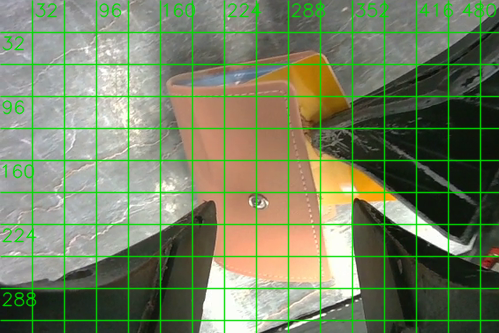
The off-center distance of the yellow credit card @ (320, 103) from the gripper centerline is 0.6 inches to the right.
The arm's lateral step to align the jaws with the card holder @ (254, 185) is 0.5 inches to the left.
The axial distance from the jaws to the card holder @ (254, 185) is 0.3 inches.
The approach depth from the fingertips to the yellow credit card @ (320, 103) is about 1.5 inches.
